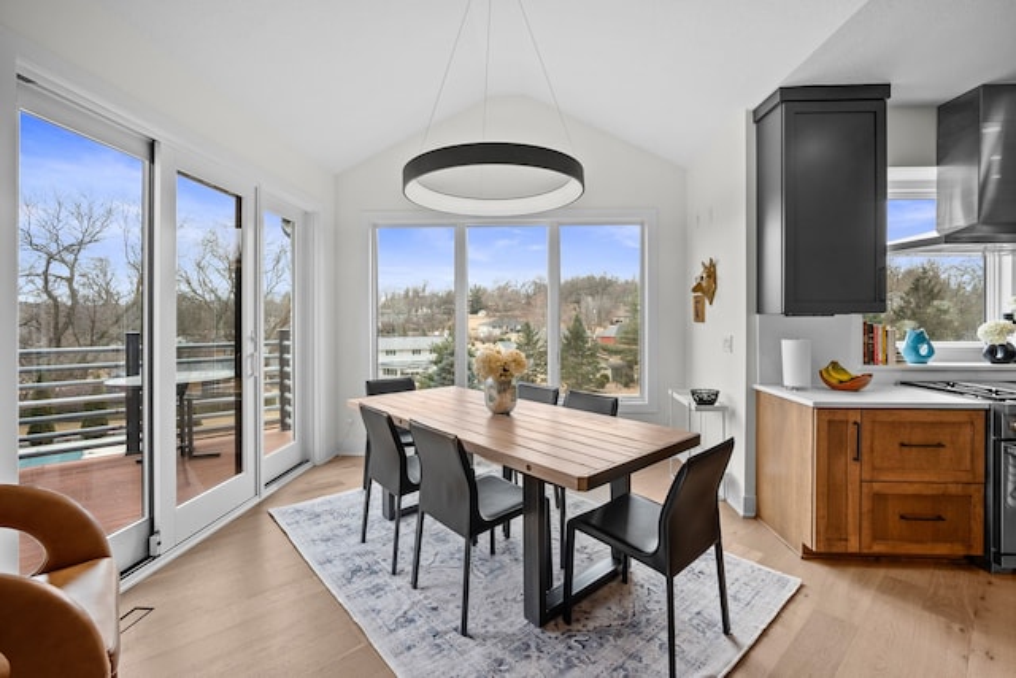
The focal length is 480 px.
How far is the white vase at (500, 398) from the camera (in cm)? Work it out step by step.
Endpoints: (500, 380), (500, 414)
Physical span ≈ 18.5 cm
Apparent span = 414 − 380 = 34 px
Distance = focal length × physical span / apparent span = 480 × 18.5 / 34 = 261.2 cm
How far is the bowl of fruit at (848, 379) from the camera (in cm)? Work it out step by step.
Endpoints: (819, 369), (866, 386)
Physical span ≈ 28.3 cm
Apparent span = √((866 − 819)² + (386 − 369)²) = 50 px
Distance = focal length × physical span / apparent span = 480 × 28.3 / 50 = 271.7 cm
